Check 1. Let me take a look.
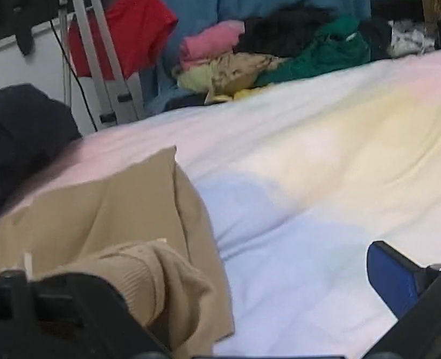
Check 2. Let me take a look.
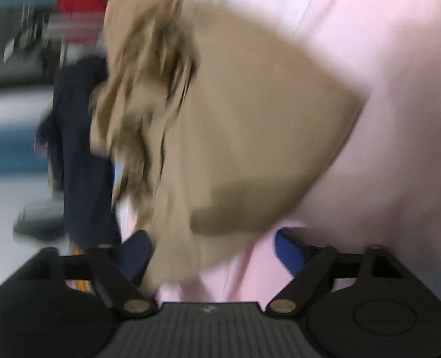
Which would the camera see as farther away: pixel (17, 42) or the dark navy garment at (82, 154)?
Pixel (17, 42)
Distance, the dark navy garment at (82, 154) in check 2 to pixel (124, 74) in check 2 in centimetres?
About 29.9 centimeters
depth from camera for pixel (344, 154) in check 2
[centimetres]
About 11.2 centimeters
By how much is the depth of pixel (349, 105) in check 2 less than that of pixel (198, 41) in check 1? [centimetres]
132.1 centimeters
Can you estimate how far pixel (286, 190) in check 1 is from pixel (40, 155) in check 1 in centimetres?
About 36.6 centimeters
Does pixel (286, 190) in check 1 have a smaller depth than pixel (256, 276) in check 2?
No
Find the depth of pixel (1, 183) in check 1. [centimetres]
About 49.5 centimeters
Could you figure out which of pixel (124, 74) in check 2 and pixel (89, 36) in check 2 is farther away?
Pixel (89, 36) in check 2
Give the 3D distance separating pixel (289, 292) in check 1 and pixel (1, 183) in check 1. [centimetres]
About 41.0 centimeters
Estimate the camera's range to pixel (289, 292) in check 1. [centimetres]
About 31.0 centimeters
